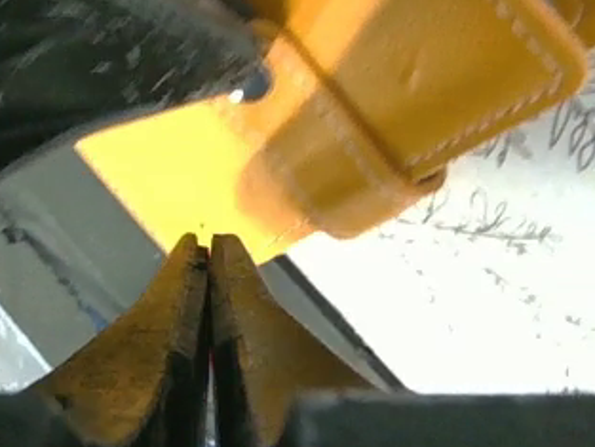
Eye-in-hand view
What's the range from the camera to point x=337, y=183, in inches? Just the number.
5.5
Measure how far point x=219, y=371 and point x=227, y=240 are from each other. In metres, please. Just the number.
0.056
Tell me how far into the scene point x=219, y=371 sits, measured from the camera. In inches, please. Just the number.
3.5
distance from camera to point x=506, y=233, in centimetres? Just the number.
14.4
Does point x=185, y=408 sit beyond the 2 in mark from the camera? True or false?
True
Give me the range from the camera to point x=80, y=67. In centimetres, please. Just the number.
10.5
